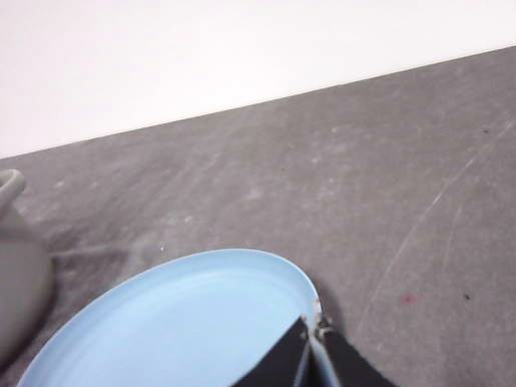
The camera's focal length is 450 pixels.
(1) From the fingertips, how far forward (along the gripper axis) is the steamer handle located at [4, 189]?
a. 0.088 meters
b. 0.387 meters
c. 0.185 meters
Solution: c
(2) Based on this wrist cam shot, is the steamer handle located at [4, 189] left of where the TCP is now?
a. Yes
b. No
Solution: a
